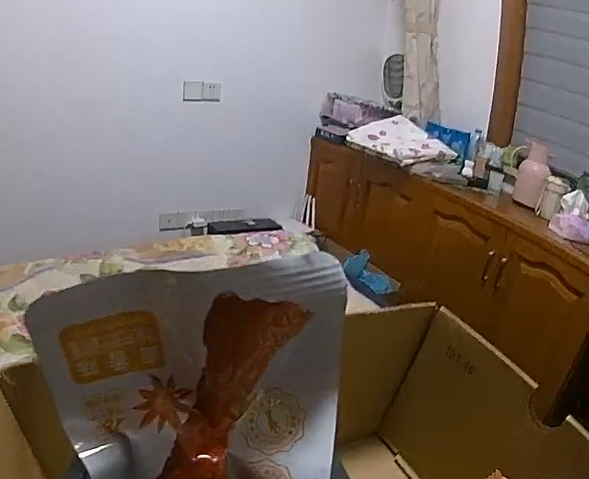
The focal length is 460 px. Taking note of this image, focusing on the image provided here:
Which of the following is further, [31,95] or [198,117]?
[198,117]

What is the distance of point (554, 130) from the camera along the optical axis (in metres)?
1.662

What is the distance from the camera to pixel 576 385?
1273 mm

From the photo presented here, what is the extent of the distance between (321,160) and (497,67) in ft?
3.207

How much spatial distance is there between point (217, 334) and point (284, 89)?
2.172m

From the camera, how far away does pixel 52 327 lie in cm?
8.6

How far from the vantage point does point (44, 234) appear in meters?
1.772

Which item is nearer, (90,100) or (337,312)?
(337,312)

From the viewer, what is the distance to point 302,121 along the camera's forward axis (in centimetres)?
224.7

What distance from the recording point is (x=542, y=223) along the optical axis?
1.458 meters

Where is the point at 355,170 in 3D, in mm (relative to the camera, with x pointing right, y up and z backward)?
(277, 313, -2051)

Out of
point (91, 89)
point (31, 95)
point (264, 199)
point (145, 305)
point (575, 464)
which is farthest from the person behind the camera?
point (264, 199)

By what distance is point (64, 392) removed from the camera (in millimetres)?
88

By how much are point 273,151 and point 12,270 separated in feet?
4.646

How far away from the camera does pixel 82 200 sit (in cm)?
181.9

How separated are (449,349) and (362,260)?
1.659m

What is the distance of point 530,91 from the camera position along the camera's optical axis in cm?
173.3

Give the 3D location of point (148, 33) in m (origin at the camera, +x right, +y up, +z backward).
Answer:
(-0.547, 0.880, -1.713)

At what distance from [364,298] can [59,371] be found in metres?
1.176

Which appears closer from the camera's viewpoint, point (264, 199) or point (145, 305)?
point (145, 305)

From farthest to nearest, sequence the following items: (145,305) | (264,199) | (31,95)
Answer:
(264,199) → (31,95) → (145,305)

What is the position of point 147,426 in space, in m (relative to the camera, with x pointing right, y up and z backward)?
(-0.032, -0.041, -0.092)

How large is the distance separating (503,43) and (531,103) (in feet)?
0.908
